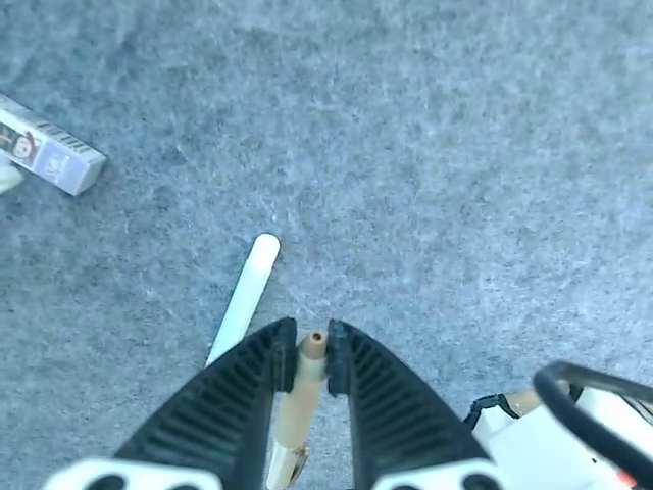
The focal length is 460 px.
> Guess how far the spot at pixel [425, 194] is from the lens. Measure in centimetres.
19.8 cm
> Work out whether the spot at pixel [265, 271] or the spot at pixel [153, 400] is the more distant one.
the spot at pixel [153, 400]
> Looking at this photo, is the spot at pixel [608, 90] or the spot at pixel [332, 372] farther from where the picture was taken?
the spot at pixel [608, 90]
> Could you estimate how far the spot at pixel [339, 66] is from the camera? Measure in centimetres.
17.6 cm
